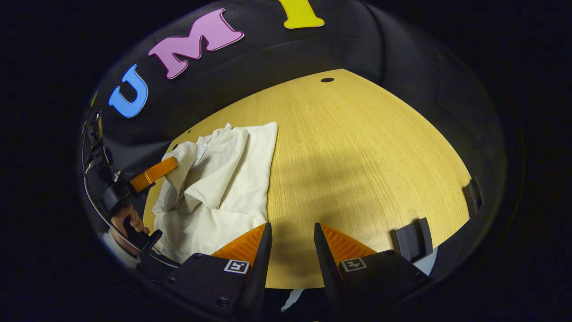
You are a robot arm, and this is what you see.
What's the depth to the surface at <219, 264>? I'd say 61mm.
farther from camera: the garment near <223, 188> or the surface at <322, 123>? I think the surface at <322, 123>.
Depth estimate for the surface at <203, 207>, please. Depth: 272mm.
